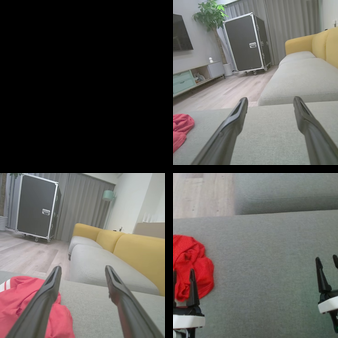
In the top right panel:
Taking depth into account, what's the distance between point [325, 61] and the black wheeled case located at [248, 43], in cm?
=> 189.8 centimetres.
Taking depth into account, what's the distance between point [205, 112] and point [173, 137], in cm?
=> 20.5 centimetres.
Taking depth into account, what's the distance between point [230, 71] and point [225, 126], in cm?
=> 350.2 centimetres.
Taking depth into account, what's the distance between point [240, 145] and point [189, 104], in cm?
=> 192.3 centimetres.
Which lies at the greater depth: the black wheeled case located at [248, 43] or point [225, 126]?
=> The black wheeled case located at [248, 43].
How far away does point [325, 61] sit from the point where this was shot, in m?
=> 1.075 metres.
